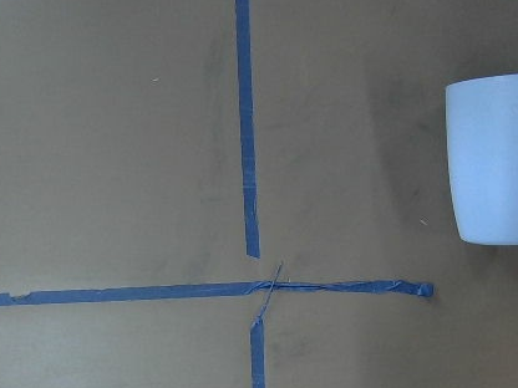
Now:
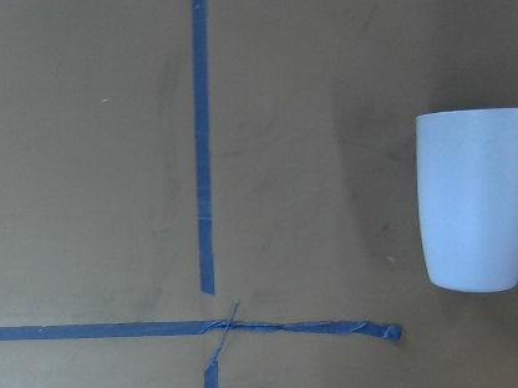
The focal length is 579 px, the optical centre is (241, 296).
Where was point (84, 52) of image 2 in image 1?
[138, 36]
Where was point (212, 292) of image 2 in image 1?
[257, 255]
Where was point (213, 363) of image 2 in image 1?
[259, 321]
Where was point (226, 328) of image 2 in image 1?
[270, 289]
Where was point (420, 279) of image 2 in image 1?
[450, 240]
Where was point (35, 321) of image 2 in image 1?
[93, 284]
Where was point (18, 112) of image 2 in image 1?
[78, 91]
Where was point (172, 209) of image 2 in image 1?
[220, 178]
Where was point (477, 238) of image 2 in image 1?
[505, 194]
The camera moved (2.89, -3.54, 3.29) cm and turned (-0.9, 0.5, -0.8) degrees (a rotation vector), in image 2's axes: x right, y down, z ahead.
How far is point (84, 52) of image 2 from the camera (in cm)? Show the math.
Same point in image 1: (138, 36)
Lens distortion: small
Corrected for the turn = (138, 36) rotated by (0.9, -0.5, 0.8) degrees = (136, 23)
Shift in x = 136 - 84 = 52 px
Pixels from centre = 136 - 241 = -105 px
Depth = (focal length · move right - pixels from centre · move ahead) / shift = (579 · 2.89 - (-105) · 3.29) / 52 = (1673.31 - (-345.45)) / 52 = 2018.76 / 52 = 38.8 cm
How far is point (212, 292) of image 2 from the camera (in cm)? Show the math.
Same point in image 1: (257, 255)
Lens distortion: small
Corrected for the turn = (257, 255) rotated by (0.9, -0.5, 0.8) degrees = (253, 246)
Shift in y = 246 - 292 = -46 px
Pixels from centre = 246 - 296 = -50 px
Depth = (focal length · move down - pixels from centre · move ahead) / shift = (579 · (-3.54) - (-50) · 3.29) / (-46) = (-2049.66 - (-164.5)) / (-46) = -1885.16 / (-46) = 41.0 cm
